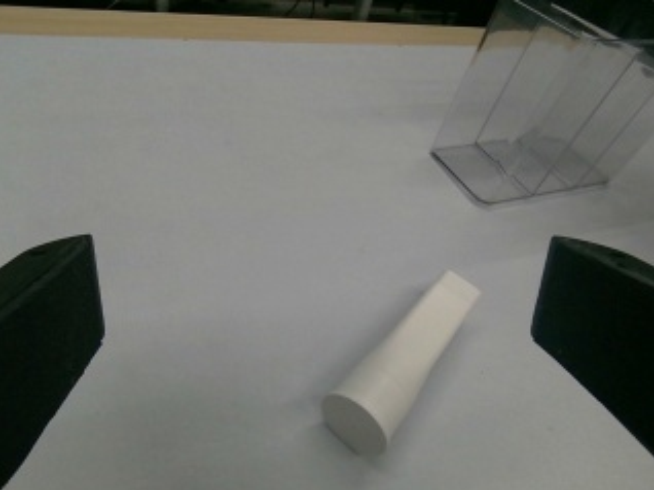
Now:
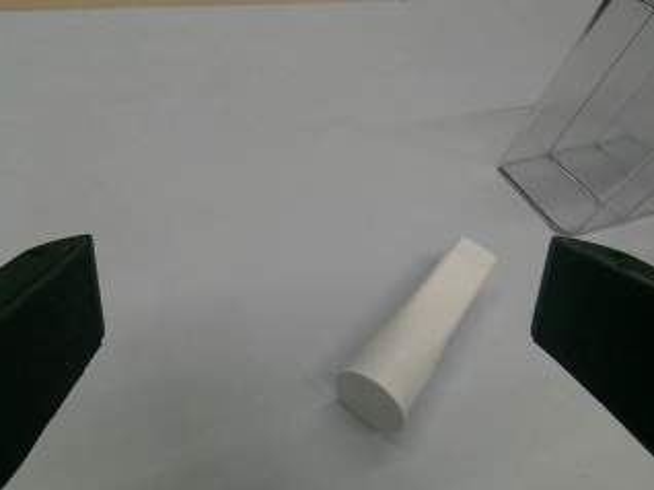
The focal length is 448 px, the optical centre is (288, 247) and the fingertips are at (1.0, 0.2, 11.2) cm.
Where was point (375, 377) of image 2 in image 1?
[360, 401]
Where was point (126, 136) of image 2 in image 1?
[129, 158]
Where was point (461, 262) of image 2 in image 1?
[446, 294]
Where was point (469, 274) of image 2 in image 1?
[453, 307]
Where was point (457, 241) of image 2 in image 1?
[443, 274]
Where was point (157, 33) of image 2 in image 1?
[164, 63]
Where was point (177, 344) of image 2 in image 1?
[170, 362]
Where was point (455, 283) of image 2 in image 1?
[439, 314]
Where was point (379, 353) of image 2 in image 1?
[364, 378]
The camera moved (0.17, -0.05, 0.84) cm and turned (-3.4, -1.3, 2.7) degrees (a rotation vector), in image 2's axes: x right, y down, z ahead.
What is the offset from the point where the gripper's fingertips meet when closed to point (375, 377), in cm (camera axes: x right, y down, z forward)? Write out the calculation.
In image 1: (360, 401)
Lens distortion: small
Corrected for the turn = (360, 401) rotated by (3.4, 1.3, -2.7) degrees = (376, 369)
Shift in y = 369 - 377 = -8 px, too small to triangulate
Estimated depth ≈ 14.3 cm
Right of the camera = (x - centre x) × depth / focal length = (375 - 288) × 14.3 / 448 = 2.8 cm
Down from the camera = (y - centre y) × depth / focal length = (377 - 247) × 14.3 / 448 = 4.1 cm
Offset = (right, down, depth) - fingertips = (2.8, 4.1, 14.3) - (1.0, 0.2, 11.2) = (1.8, 3.9, 3.1) cm
Would closing now pinch that exact spot? no
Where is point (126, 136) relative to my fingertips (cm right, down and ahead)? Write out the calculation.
In image 1: (129, 158)
Lens distortion: small
Corrected for the turn = (129, 158) rotated by (3.4, 1.3, -2.7) degrees = (134, 138)
Shift in x = 134 - 126 = 8 px, too small to triangulate
Estimated depth ≈ 23.5 cm
Right of the camera = (x - centre x) × depth / focal length = (126 - 288) × 23.5 / 448 = -8.5 cm
Down from the camera = (y - centre y) × depth / focal length = (136 - 247) × 23.5 / 448 = -5.8 cm
Offset = (right, down, depth) - fingertips = (-8.5, -5.8, 23.5) - (1.0, 0.2, 11.2) = (-9.5, -6.0, 12.3) cm
Would closing now pinch that exact spot? no
